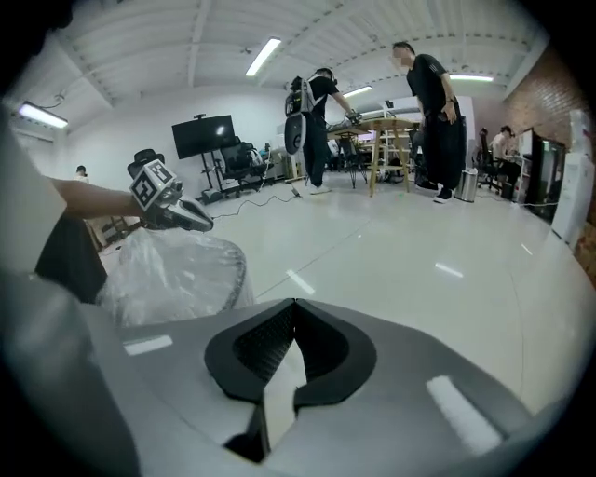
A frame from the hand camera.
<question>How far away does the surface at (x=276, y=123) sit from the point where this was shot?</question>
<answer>Approximately 3.13 meters.</answer>
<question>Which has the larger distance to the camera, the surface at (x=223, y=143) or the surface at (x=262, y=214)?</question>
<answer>The surface at (x=223, y=143).</answer>
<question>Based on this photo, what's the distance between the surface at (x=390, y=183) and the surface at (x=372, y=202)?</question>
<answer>Approximately 1.07 meters.</answer>
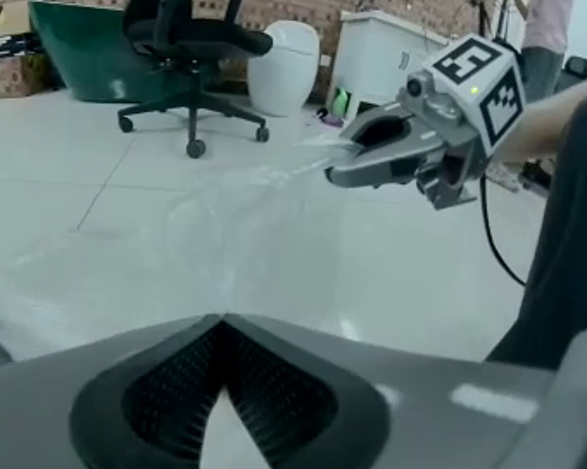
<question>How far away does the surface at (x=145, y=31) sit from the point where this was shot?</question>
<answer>Approximately 0.61 meters.</answer>
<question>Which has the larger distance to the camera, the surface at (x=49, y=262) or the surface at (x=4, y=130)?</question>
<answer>The surface at (x=4, y=130).</answer>
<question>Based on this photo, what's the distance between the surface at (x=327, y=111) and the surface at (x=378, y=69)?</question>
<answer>Approximately 0.51 meters.</answer>
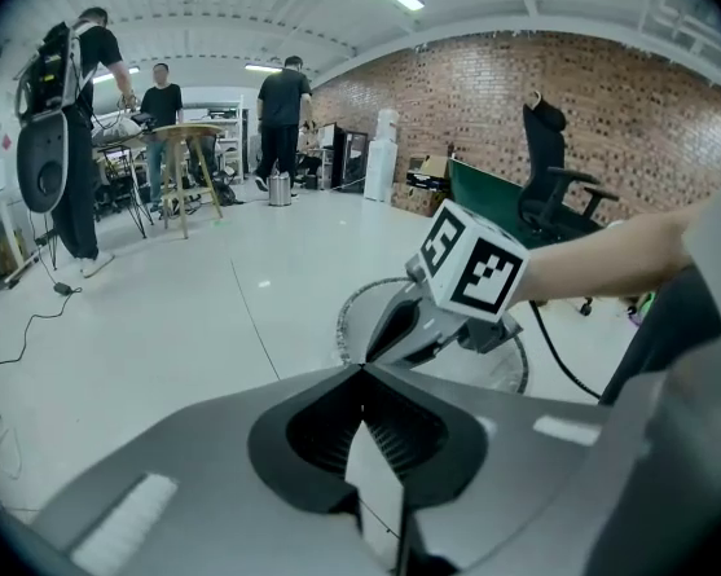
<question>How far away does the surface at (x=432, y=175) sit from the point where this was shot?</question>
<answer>Approximately 1.84 meters.</answer>
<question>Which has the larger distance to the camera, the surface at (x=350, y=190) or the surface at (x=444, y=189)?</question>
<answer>The surface at (x=350, y=190).</answer>
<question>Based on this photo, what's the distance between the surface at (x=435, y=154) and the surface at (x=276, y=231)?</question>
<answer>Approximately 2.16 meters.</answer>
